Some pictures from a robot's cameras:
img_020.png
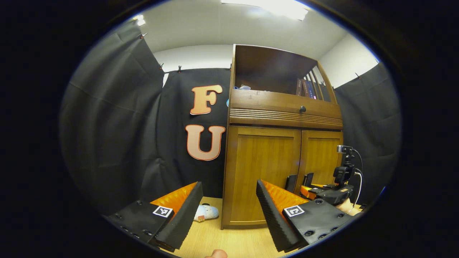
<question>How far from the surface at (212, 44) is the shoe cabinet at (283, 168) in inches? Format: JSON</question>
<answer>{"answer_in": 96.6}</answer>
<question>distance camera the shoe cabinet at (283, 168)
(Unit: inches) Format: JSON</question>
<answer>{"answer_in": 14.3}</answer>
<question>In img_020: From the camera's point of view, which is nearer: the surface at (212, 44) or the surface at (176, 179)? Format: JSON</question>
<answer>{"answer": "surface at (176, 179)"}</answer>
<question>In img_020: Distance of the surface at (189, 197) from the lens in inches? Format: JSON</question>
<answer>{"answer_in": 3.8}</answer>
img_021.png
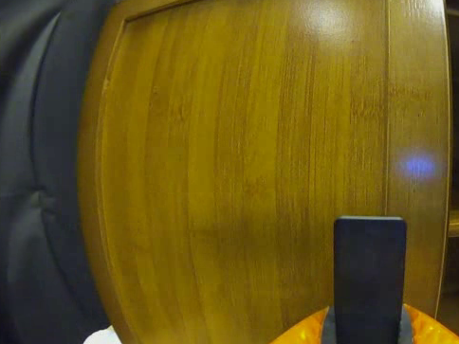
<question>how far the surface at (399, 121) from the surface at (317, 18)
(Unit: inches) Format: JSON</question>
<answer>{"answer_in": 3.5}</answer>
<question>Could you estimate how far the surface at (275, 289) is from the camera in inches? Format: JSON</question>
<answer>{"answer_in": 6.8}</answer>
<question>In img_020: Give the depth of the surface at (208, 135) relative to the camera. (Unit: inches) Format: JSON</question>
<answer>{"answer_in": 34.7}</answer>
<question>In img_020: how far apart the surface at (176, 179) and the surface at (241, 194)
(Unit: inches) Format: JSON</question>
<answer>{"answer_in": 30.7}</answer>
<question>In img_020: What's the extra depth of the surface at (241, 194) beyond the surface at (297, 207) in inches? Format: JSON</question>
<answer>{"answer_in": 11.6}</answer>
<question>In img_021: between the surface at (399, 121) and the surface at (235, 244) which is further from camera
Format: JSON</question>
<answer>{"answer": "surface at (235, 244)"}</answer>
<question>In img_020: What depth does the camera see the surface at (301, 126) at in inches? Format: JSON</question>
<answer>{"answer_in": 14.4}</answer>
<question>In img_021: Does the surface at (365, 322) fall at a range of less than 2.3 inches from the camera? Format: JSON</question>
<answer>{"answer": false}</answer>
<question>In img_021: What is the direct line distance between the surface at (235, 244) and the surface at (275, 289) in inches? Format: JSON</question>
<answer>{"answer_in": 1.5}</answer>
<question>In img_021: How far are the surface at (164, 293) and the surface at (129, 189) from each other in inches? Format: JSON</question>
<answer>{"answer_in": 3.4}</answer>
